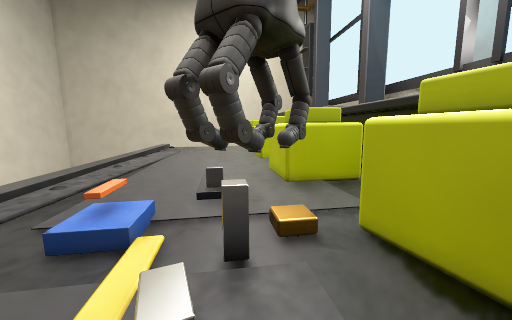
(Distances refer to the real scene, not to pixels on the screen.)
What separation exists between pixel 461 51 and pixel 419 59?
0.488 metres

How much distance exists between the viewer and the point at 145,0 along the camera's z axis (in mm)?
4731

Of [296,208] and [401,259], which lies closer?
[401,259]

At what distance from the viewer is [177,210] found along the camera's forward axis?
0.542 m

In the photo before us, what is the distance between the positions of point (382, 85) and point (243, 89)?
3114mm

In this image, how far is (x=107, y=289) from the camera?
0.888ft

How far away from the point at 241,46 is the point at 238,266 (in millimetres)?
299

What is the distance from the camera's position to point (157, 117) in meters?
5.079

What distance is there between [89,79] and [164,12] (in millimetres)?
2138

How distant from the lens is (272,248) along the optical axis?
1.252ft

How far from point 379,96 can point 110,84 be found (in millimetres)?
5176

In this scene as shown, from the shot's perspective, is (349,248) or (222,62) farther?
(349,248)

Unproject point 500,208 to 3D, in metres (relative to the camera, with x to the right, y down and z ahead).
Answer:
(0.267, 0.053, 0.246)

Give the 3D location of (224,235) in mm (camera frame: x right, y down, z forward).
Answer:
(-47, 113, 337)

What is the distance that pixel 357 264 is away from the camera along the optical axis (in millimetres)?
334

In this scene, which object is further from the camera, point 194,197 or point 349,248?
point 194,197

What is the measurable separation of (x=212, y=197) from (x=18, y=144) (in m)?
4.869

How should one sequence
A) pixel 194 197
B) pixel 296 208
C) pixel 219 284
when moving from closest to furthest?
pixel 219 284 < pixel 296 208 < pixel 194 197

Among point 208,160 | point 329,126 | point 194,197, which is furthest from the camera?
point 208,160

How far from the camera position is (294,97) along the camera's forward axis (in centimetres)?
22.8

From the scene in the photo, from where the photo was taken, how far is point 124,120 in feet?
16.348

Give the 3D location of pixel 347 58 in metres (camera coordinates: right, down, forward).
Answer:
(1.564, -1.735, 3.848)

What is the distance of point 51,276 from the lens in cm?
31.5
